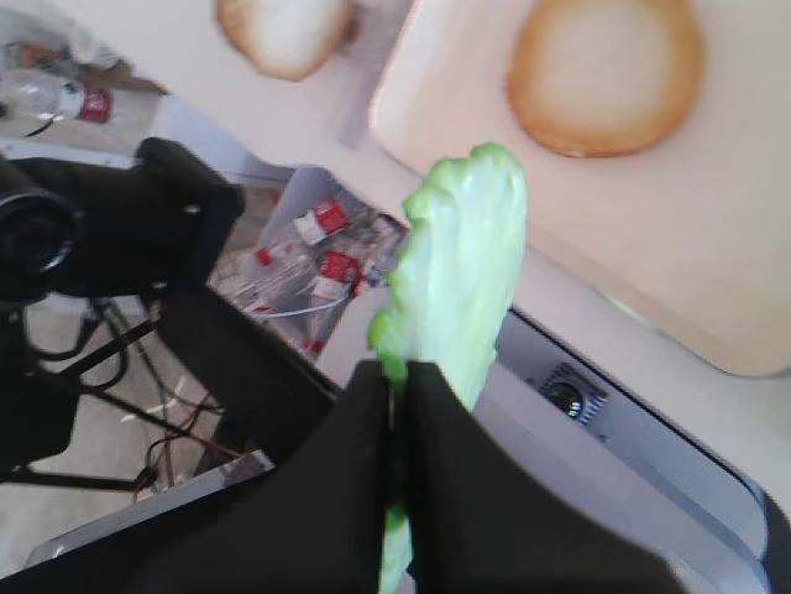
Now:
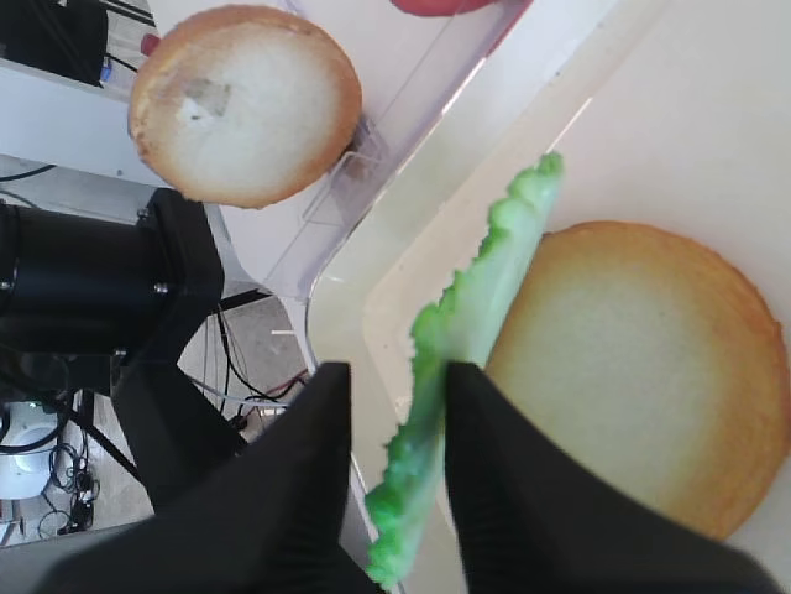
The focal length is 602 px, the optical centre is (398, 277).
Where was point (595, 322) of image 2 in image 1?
[599, 32]
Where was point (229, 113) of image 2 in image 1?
out of view
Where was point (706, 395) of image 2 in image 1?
[673, 36]
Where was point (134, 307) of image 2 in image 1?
[170, 233]
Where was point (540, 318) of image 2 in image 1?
[563, 48]
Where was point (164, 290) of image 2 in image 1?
[195, 210]
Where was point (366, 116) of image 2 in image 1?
out of view
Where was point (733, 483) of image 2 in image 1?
[700, 73]
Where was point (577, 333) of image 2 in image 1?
[590, 44]
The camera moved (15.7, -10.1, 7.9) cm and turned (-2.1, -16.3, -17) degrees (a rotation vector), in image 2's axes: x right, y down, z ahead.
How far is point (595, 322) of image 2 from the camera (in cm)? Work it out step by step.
Match in image 1: (599, 32)
Lens distortion: small
Corrected for the turn = (599, 32) rotated by (2.1, 16.3, 17) degrees = (903, 72)
Shift in x = 903 - 595 = 308 px
Pixels from centre = 903 - 398 = 505 px
Depth = (focal length * move right - pixels from centre * move ahead) / shift = (602 * 15.7 - 505 * 7.9) / 308 = (9451.4 - 3989.5) / 308 = 5461.9 / 308 = 17.7 cm
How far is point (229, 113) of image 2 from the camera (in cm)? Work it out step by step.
Match in image 1: out of view, so can't triangulate
Depth ≈ 25.0 cm
